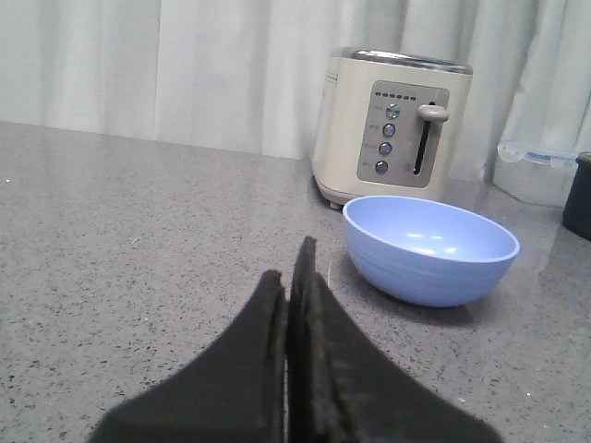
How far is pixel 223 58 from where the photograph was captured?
2.367ft

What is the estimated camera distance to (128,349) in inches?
10.11

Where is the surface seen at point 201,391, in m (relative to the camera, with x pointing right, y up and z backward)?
(-0.013, -0.027, -0.065)

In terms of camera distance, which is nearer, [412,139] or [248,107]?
[412,139]

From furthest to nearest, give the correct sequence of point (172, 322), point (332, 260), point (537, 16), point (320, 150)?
point (537, 16)
point (320, 150)
point (332, 260)
point (172, 322)

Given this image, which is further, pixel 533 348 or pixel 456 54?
pixel 456 54

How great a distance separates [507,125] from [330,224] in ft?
1.463

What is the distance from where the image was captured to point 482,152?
0.773 metres

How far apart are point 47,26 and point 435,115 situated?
0.611m

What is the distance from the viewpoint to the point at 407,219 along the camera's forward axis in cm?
41.7

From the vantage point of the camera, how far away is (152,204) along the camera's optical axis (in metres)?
0.480

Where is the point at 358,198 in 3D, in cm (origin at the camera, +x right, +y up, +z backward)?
(5.4, 0.2, -39.4)

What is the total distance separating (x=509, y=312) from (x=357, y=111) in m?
0.248

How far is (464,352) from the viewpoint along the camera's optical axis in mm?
296

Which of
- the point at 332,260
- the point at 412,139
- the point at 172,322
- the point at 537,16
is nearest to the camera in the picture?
the point at 172,322

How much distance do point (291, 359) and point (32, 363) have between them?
194 mm

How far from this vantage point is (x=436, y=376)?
26.9cm

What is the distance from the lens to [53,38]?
713 millimetres

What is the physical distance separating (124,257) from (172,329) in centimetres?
10.7

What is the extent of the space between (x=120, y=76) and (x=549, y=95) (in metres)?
0.702

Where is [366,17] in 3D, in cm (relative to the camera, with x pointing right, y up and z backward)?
(11.0, 28.8, -71.6)

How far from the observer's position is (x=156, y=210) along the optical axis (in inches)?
18.25

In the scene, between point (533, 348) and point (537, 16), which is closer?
point (533, 348)
